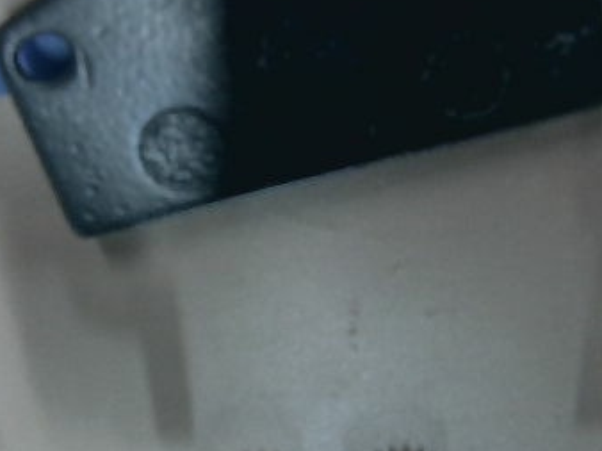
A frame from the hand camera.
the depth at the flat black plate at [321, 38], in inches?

4.8 inches.

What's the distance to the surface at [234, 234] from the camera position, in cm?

14.7 centimetres.

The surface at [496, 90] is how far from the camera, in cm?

12.6 centimetres.

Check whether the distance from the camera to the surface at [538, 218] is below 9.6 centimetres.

No.

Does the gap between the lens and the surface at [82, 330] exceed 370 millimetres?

No.

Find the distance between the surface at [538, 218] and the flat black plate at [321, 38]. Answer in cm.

5.2 centimetres.

